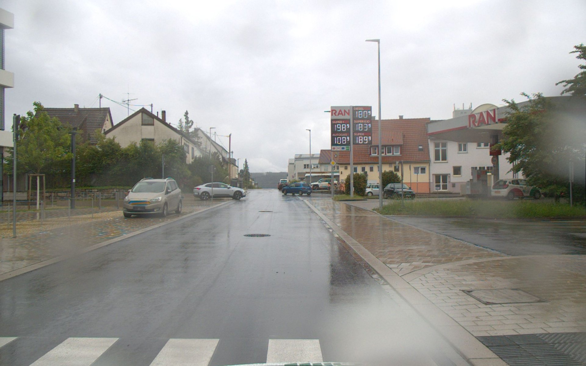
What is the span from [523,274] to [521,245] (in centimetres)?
387

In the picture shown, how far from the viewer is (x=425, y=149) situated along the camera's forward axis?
64.7 meters

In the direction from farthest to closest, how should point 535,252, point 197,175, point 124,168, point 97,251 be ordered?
point 197,175 > point 124,168 > point 97,251 > point 535,252

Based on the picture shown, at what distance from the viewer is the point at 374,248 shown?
460 inches

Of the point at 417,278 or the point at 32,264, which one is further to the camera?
the point at 32,264

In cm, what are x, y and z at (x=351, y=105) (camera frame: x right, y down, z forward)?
(448, -593, 4131)

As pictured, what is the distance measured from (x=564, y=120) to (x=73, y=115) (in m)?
63.0

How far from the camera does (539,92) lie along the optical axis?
80.4 ft

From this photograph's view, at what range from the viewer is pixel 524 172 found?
969 inches

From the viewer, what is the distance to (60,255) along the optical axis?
10222 mm

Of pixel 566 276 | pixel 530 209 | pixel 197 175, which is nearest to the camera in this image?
pixel 566 276

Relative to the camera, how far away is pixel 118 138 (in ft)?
190

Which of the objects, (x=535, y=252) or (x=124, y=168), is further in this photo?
(x=124, y=168)

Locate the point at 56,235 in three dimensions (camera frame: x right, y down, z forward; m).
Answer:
(-6.90, 1.52, 14.08)

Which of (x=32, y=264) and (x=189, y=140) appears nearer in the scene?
(x=32, y=264)

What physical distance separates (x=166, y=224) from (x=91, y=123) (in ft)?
181

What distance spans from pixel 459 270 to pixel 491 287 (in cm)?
115

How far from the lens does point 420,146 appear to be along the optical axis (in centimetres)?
6797

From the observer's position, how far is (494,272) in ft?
26.3

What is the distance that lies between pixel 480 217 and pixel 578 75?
31.4 ft

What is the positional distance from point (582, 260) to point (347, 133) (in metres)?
32.8

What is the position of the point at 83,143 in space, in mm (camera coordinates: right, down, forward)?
(-25732, -4177, 59067)

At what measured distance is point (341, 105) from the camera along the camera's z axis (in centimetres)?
4130
